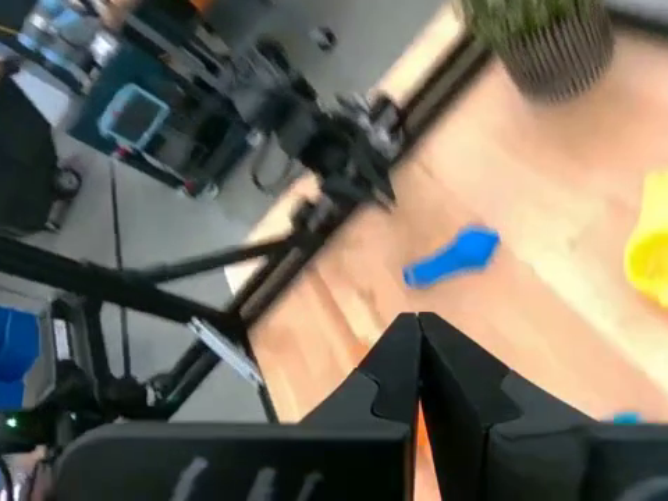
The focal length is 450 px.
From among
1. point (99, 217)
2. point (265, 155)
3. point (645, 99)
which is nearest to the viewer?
point (645, 99)

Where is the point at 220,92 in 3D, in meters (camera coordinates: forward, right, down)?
(2.783, -0.681, -0.958)

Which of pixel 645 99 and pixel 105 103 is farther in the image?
pixel 105 103

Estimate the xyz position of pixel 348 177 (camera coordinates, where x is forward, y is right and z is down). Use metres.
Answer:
(0.493, 0.017, -0.080)

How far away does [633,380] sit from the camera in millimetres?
396

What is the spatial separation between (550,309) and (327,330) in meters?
0.330

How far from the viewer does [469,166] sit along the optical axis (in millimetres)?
622

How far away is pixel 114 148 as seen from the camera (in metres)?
2.504

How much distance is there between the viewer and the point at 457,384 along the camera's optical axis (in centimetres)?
6.8

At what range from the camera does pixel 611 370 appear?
1.350 ft

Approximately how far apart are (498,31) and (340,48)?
7.518 ft

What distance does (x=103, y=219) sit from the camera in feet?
13.036

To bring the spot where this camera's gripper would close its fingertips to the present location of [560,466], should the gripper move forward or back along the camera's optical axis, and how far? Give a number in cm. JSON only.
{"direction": "back", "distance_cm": 6.9}

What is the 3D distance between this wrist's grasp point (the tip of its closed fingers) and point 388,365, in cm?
3.5

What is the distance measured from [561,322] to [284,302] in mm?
455

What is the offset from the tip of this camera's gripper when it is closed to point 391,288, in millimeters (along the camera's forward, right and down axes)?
(524, 63, 35)

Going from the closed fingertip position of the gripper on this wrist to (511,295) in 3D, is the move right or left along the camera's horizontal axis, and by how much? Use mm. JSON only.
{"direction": "right", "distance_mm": 188}

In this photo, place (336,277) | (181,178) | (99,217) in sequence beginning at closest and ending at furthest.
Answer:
1. (336,277)
2. (181,178)
3. (99,217)

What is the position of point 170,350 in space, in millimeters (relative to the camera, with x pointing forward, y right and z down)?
(2642, -929, 570)

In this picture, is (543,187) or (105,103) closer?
(543,187)

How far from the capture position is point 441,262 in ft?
1.910

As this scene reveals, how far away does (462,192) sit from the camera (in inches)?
24.08

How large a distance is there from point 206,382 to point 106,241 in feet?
10.765

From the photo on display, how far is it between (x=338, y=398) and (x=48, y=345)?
92.0 cm

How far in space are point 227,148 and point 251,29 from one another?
3.618 ft

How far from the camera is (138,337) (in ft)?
9.620

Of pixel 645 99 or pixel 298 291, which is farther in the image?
pixel 298 291
